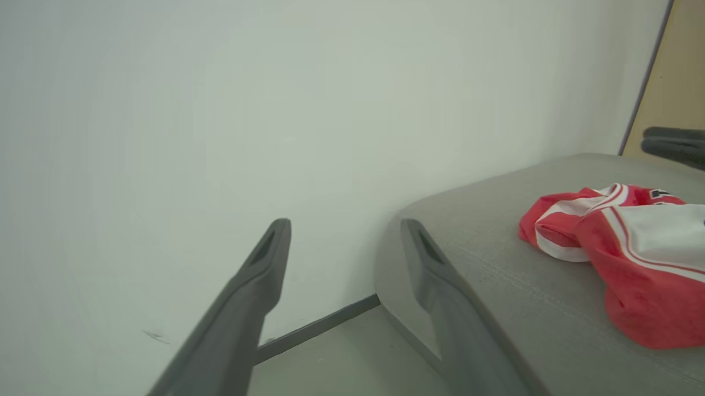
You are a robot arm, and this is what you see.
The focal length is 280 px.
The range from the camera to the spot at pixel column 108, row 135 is 0.336 meters.
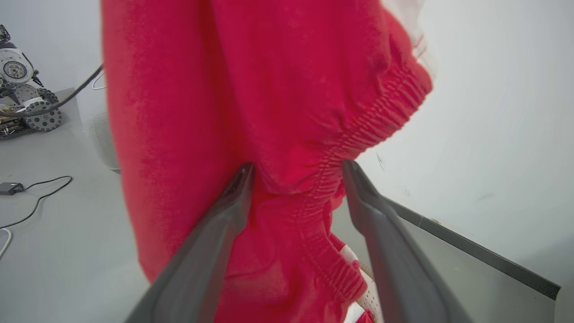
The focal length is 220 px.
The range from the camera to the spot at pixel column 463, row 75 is 0.413 meters.
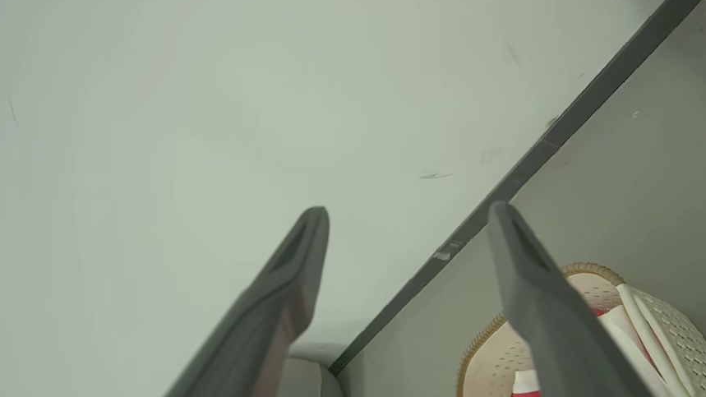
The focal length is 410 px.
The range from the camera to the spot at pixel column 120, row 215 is 0.770 meters.
